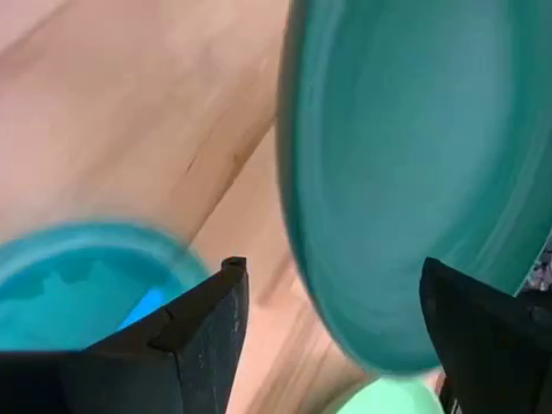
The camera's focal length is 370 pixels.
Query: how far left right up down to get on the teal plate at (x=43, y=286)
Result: 5.7 inches to the left and 1.9 inches down
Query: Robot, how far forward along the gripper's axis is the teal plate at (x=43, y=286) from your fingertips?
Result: 2.7 inches
